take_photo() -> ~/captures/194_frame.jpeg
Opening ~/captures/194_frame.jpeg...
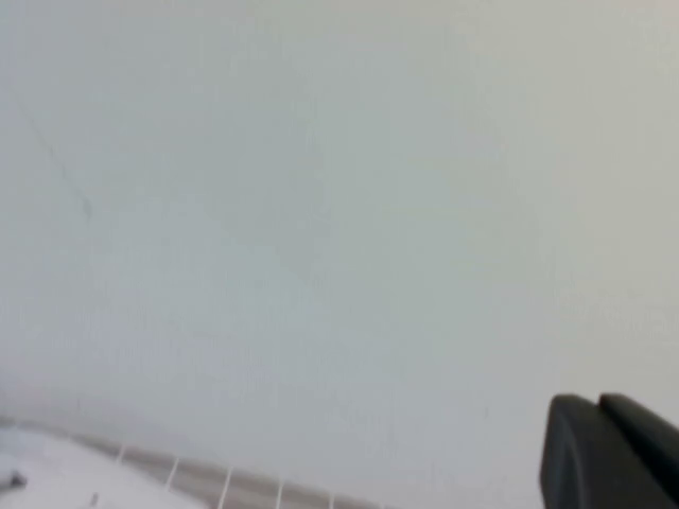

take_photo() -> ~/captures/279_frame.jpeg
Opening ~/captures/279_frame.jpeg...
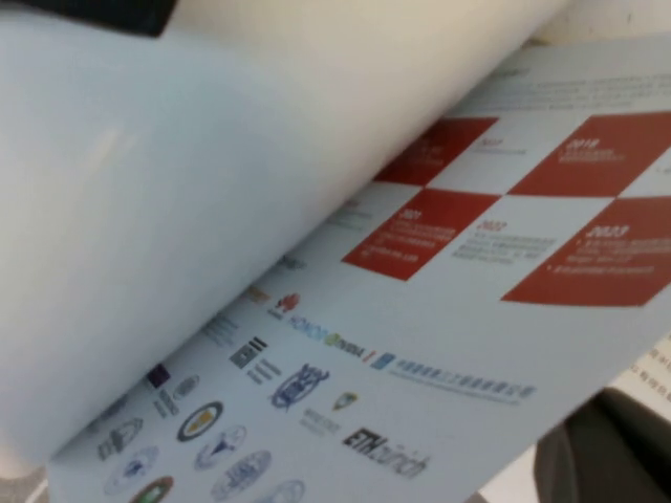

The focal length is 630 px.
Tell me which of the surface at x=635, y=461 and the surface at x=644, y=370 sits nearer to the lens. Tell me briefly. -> The surface at x=635, y=461, I think.
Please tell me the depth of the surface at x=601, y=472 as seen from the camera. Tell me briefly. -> The depth is 0.085 m.
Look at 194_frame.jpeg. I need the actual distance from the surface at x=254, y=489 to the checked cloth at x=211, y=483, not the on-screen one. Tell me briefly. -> About 0.040 m, straight-line.
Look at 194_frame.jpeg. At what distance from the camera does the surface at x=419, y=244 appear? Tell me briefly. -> Its depth is about 0.554 m.
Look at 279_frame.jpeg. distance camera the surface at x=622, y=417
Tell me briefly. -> Estimated at 0.093 m.
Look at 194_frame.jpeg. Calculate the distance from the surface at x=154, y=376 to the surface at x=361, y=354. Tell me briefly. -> roughly 0.192 m
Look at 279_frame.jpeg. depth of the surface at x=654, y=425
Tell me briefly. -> Depth: 0.090 m.
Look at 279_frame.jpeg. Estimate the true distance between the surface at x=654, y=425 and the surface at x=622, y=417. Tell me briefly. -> 0.005 m or so.
